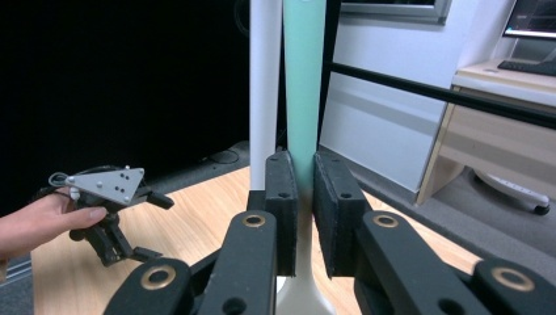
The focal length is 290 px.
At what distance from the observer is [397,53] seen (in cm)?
142.1

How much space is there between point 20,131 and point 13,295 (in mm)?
634

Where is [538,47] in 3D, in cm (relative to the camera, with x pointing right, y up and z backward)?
(140.1, 58.7, -152.4)

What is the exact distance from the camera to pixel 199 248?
19.10 inches

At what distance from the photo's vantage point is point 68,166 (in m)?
1.23

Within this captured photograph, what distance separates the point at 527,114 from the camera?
2.842 feet

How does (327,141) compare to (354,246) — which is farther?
(327,141)

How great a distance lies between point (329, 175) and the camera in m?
0.09

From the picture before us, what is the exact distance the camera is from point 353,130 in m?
1.78

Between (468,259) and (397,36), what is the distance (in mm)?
1222

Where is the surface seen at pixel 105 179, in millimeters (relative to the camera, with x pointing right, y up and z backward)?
(-209, -27, -344)

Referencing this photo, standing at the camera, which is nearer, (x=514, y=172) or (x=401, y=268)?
(x=401, y=268)

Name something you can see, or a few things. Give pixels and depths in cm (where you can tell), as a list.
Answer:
- teal handle [304, 79]: 8.3 cm
- pole [264, 72]

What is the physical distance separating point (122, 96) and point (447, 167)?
1.75 metres

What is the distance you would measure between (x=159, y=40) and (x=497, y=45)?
1655mm

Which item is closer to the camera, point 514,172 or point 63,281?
point 63,281

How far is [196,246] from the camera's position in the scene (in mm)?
489

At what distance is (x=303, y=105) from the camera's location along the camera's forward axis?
0.287ft
